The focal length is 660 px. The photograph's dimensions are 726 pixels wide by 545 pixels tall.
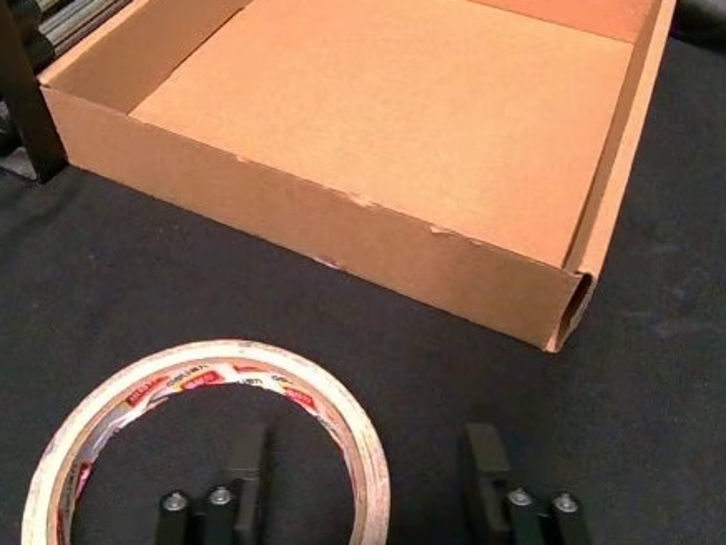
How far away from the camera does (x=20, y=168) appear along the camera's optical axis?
0.24 meters

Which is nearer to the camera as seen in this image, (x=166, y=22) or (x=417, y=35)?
(x=166, y=22)

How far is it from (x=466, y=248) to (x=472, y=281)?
0.01m

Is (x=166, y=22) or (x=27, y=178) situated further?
(x=166, y=22)

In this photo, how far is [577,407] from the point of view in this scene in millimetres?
198

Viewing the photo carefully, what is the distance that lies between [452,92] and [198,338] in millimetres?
160

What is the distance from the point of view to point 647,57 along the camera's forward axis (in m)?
0.25

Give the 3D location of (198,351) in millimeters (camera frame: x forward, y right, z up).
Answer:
(193, -49, -23)

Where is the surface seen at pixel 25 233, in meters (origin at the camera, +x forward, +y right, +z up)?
(0.231, -0.122, 0.014)

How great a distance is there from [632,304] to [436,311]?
0.07 meters

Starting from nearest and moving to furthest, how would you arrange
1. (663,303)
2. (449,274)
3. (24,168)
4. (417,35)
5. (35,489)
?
(35,489), (449,274), (663,303), (24,168), (417,35)

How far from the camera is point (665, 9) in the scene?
0.27 metres

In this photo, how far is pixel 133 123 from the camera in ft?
0.70

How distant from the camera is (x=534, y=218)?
24.5cm

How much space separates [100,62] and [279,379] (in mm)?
146

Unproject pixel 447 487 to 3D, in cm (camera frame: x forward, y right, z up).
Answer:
(18.1, 2.3, -5.9)

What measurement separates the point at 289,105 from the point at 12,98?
109 millimetres

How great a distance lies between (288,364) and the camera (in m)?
0.19

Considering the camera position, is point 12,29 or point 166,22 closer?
point 12,29

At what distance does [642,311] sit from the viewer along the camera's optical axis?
0.22 meters

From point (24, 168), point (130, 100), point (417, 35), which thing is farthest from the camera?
point (417, 35)

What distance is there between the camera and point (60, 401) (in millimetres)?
191

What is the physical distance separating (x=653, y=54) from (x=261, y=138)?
0.511 feet
